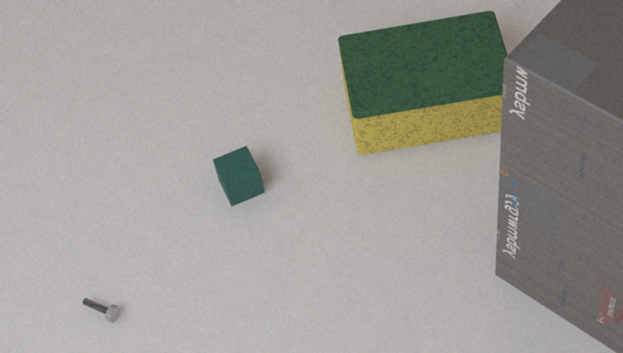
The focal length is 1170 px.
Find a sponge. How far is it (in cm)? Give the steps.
Location: (424, 81)
Opposite edges: (417, 23), (437, 142)
Size in the image = √((437 - 417)² + (142 - 23)²) = 121 px
True size ≈ 7.0 cm
Distance = focal length × true size / size in the image = 1170 × 7.0 / 121 = 67.7 cm
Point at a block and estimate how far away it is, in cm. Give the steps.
Location: (239, 176)
Opposite edges: (229, 152), (249, 199)
Size in the image = √((249 - 229)² + (199 - 152)²) = 51 px
True size ≈ 2.9 cm
Distance = focal length × true size / size in the image = 1170 × 2.9 / 51 = 66.5 cm
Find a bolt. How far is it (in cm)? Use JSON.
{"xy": [109, 312], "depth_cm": 62.4}
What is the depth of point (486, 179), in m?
0.659
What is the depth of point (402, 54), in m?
0.666
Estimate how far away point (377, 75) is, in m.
0.658
